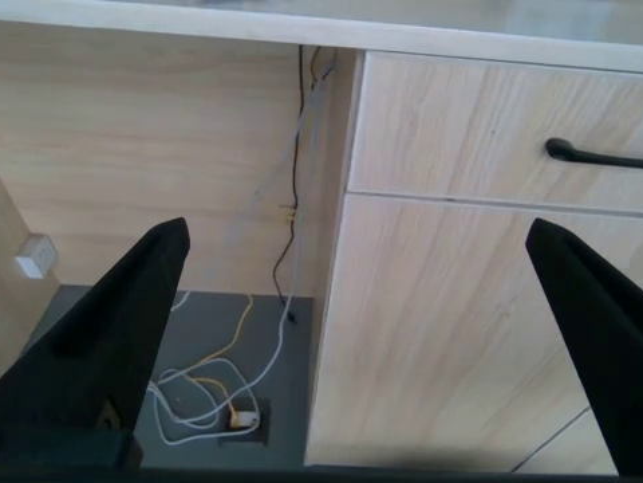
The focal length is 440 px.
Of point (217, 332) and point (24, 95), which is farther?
point (217, 332)

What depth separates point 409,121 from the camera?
0.344 metres

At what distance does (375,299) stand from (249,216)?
0.718m

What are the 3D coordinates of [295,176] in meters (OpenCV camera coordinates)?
(-0.059, -0.149, 1.034)

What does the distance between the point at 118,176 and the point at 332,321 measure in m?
0.800

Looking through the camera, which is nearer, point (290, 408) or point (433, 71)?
point (433, 71)

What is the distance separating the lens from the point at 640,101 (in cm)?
31.5

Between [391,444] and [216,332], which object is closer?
[391,444]

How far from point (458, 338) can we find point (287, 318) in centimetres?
83.4

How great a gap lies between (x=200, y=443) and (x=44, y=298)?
2.036 ft

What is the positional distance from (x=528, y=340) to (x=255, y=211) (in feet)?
2.490

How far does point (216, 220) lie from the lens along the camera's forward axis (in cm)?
117.1

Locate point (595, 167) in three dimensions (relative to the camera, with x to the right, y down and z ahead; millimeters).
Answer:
(223, -60, 360)

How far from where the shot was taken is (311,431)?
0.801 meters

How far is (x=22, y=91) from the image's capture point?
95.3 centimetres

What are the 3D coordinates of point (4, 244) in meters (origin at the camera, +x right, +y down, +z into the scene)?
(-0.783, 0.009, 1.118)

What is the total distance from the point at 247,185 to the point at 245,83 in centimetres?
25.7

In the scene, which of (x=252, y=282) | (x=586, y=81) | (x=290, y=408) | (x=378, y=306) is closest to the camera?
(x=586, y=81)

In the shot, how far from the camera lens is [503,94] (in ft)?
1.057

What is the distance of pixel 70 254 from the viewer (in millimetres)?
1323

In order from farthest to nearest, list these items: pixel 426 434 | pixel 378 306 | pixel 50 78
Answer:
pixel 50 78
pixel 426 434
pixel 378 306

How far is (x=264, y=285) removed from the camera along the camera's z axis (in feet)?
4.409

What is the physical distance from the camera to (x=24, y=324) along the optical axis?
3.977ft
